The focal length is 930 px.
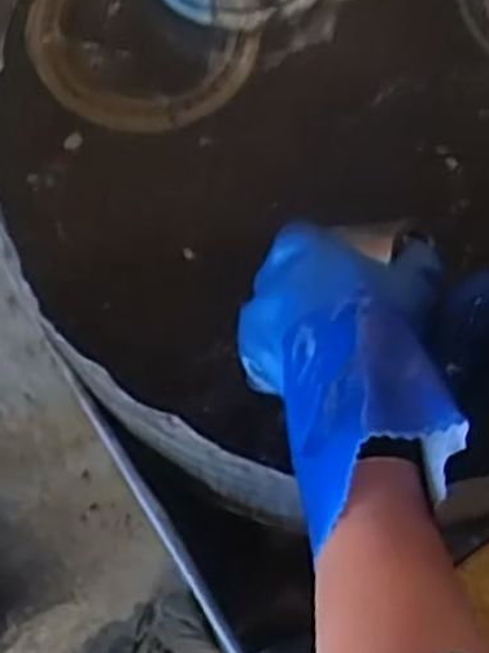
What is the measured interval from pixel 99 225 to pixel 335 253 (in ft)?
0.656

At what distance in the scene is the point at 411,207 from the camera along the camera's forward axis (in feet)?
2.118

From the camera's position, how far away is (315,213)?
64.4cm

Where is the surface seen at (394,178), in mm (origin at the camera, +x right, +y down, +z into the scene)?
(104, -100, 654)

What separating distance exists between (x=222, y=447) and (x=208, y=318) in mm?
109

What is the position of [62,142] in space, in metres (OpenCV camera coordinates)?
(-0.128, -0.128, 0.680)

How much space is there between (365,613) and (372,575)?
0.017 meters

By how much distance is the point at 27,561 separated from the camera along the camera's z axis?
77.7 cm

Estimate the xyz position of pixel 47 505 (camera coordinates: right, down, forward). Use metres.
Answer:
(-0.168, 0.153, 0.789)

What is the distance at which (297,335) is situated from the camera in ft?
1.677

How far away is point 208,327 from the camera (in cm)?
62.4

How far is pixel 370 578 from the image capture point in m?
0.401

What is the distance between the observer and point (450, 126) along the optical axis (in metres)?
0.673

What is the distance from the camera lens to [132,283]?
2.099 feet

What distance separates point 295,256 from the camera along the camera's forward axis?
533 mm

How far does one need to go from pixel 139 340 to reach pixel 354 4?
0.998 ft

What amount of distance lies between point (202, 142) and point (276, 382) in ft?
0.738

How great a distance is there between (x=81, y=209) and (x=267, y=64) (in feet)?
0.602
